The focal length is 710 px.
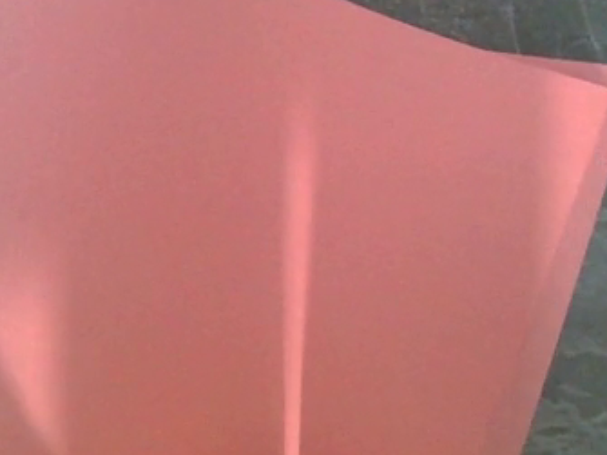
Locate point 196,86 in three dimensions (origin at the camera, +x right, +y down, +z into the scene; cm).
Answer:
(-1.5, -2.0, 9.9)

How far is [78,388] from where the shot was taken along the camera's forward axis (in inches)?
3.65

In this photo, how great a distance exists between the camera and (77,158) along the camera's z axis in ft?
0.31

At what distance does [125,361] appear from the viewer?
94 millimetres

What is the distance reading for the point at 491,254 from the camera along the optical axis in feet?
0.31

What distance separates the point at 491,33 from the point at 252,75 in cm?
3.5

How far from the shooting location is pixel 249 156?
100 millimetres

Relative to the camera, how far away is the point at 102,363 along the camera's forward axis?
0.09 metres

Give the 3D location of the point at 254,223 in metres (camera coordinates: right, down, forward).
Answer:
(-0.007, 0.000, 0.099)

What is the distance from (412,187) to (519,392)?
0.03 meters

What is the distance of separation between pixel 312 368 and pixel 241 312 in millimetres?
12

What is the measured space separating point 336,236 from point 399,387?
0.072 ft

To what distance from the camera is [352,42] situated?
0.10 metres

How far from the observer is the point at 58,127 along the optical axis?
9.4cm

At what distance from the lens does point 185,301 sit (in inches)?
3.79

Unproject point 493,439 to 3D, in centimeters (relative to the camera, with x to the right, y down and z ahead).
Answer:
(2.5, 2.8, 9.2)

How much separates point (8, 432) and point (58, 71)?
1.90 inches

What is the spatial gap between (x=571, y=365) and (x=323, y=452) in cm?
3.4
